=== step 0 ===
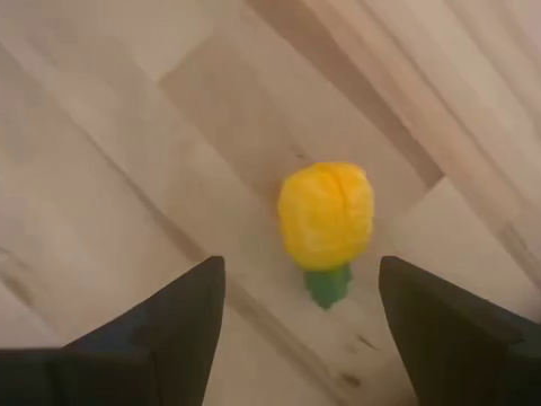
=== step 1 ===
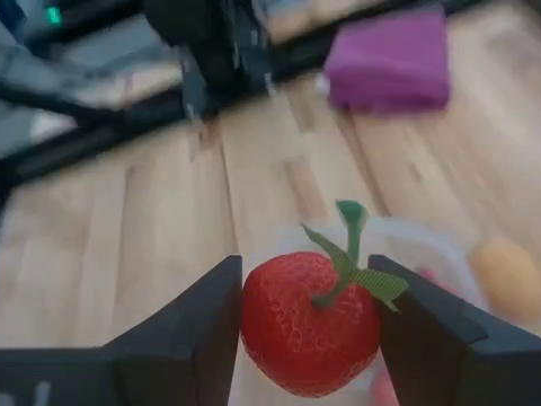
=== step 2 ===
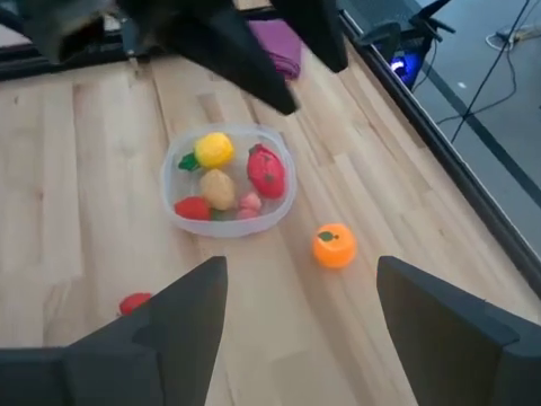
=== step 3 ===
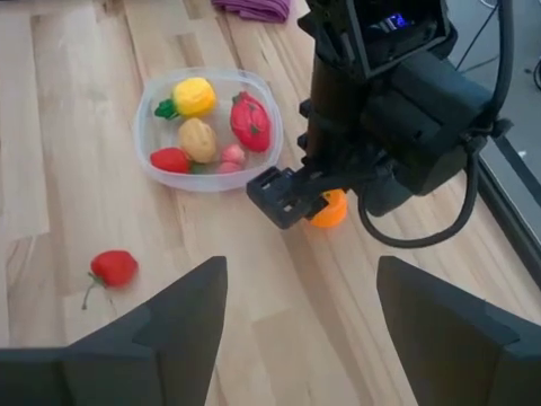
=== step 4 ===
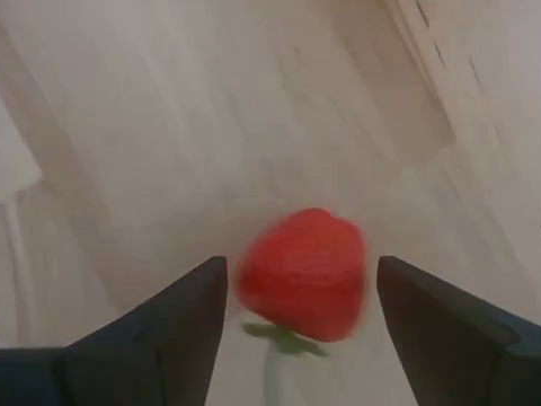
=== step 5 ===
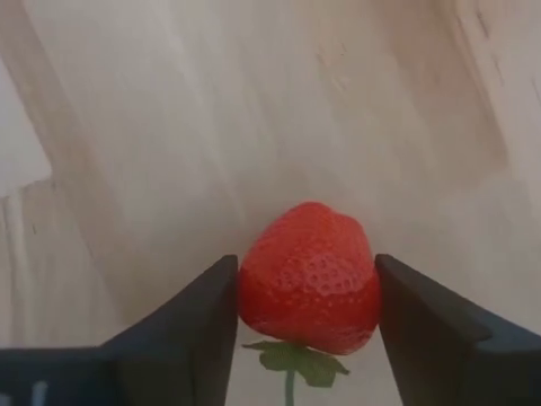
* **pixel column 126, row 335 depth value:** 2.4 inches.
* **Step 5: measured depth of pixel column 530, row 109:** 4.7 inches.
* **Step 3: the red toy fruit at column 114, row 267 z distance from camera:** 14.6 inches.
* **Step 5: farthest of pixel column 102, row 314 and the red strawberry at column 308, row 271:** Pixel column 102, row 314.
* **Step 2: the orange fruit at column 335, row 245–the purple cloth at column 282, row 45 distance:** 16.1 inches.
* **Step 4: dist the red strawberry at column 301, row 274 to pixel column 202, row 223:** 1.8 inches.
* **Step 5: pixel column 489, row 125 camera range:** 4.7 inches.
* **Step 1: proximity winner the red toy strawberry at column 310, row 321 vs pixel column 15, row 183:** The red toy strawberry at column 310, row 321.
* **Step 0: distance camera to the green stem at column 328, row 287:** 7.6 inches.
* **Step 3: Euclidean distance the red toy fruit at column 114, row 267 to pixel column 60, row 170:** 6.3 inches.
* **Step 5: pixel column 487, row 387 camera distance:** 2.2 inches.
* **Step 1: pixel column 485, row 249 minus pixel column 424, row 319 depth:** 8.5 inches.
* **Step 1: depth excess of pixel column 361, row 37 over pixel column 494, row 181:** 4.3 inches.
